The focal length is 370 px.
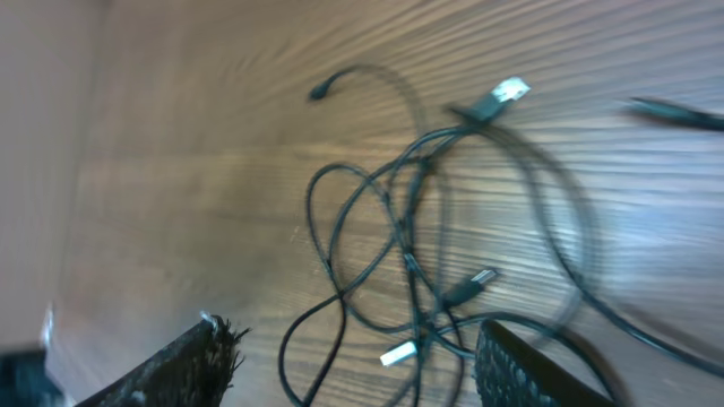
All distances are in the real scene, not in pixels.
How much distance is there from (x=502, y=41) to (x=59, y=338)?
936 mm

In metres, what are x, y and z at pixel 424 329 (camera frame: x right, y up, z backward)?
(0.048, -0.093, -0.266)

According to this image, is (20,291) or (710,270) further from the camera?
(20,291)

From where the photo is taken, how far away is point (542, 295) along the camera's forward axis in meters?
0.224

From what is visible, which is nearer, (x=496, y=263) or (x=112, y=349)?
(x=496, y=263)

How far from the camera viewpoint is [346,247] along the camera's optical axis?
0.321 meters

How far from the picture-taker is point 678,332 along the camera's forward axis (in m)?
0.184

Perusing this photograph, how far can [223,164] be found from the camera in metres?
0.455

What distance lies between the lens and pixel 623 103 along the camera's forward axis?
21.1cm

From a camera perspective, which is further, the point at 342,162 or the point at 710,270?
the point at 342,162

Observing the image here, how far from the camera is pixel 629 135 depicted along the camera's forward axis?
208mm

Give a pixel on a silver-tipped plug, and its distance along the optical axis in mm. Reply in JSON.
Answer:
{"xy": [396, 356], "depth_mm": 275}

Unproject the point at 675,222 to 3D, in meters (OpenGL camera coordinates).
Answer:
(0.166, -0.011, -0.190)

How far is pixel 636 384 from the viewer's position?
19.1cm

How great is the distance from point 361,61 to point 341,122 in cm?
5.9

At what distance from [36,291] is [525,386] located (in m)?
1.007

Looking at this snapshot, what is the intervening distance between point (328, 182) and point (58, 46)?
82.5cm

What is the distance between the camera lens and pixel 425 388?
0.260 metres
